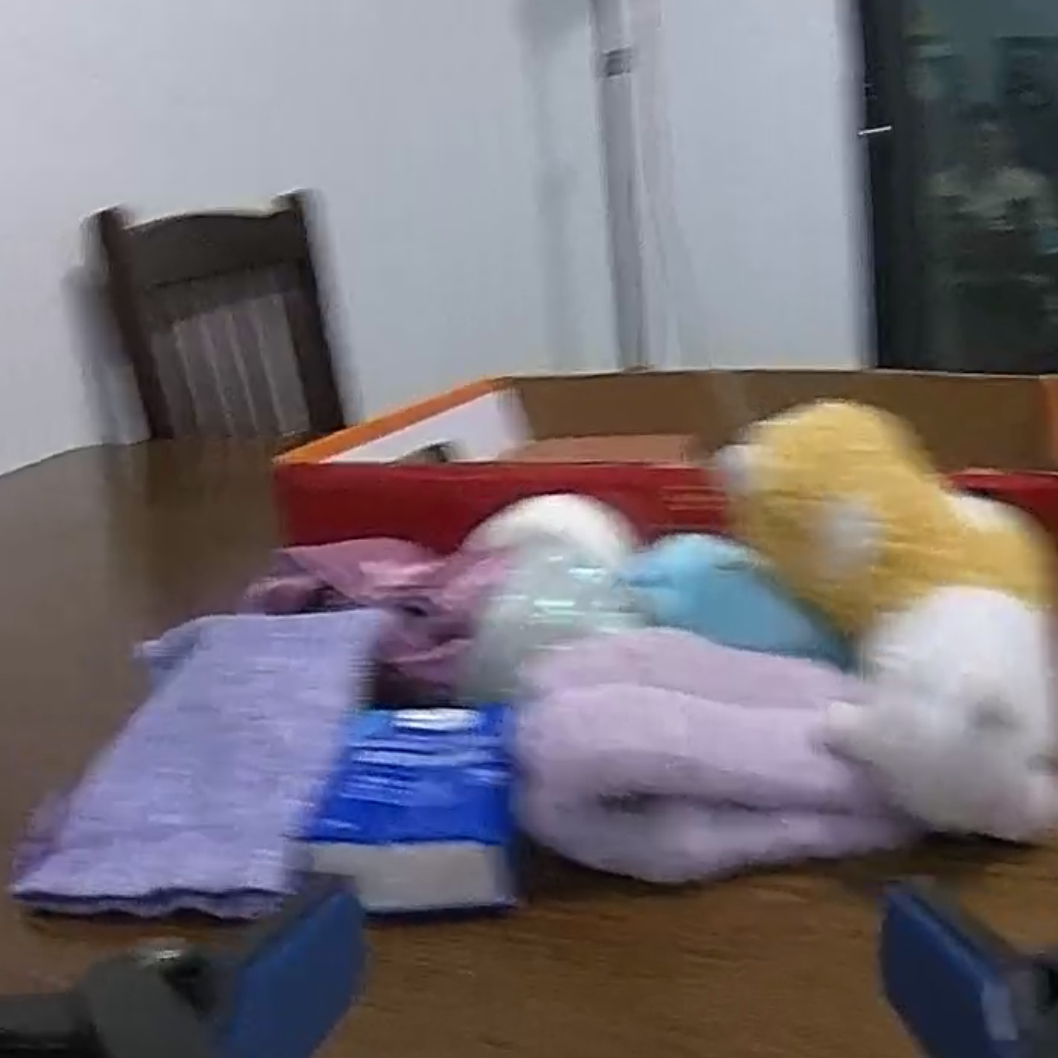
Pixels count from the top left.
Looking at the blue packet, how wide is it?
Roughly 52mm.
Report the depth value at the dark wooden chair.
Roughly 1175mm.
